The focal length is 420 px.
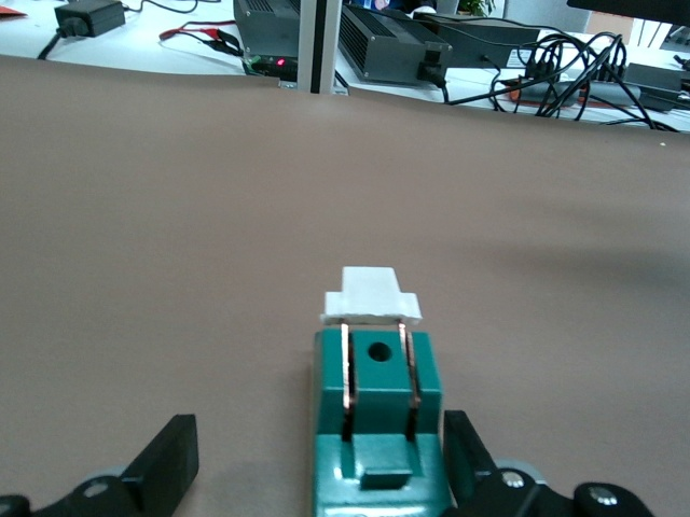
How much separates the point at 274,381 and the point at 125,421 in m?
0.060

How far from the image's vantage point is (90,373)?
0.178m

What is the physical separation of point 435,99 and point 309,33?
0.191 m

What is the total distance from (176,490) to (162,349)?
7.5cm

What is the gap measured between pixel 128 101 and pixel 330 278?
1.003 feet

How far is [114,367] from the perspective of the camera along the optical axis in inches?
7.13

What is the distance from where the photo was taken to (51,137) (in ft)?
1.080

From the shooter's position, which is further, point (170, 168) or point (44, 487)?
point (170, 168)

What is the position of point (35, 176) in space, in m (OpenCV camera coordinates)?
(-0.216, -0.060, 0.286)

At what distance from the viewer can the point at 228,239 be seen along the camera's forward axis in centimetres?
25.8

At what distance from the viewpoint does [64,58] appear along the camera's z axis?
0.479 meters

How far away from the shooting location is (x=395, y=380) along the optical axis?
0.138m

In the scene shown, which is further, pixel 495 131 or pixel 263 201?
pixel 495 131

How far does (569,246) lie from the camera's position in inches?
11.92

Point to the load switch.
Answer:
(377, 400)

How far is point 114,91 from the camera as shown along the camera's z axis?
416 mm

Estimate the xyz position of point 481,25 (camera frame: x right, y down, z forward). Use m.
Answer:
(0.209, -0.374, 0.652)

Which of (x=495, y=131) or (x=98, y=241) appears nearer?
(x=98, y=241)
